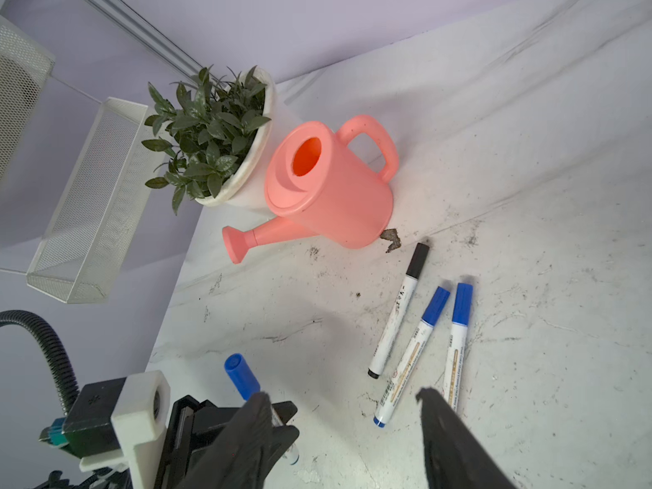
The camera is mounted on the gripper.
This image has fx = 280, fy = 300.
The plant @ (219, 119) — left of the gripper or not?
yes
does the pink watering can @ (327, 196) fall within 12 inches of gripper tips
yes
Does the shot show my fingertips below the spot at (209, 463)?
No.
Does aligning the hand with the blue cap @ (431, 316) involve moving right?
yes
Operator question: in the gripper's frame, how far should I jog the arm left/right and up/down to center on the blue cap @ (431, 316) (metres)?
Right 0.087 metres; down 0.090 metres.
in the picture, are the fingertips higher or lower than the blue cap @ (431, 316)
Lower.
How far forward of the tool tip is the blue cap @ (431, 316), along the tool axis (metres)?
Approx. 0.146 metres.
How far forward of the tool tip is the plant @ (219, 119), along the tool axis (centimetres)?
Approx. 24.8 centimetres.
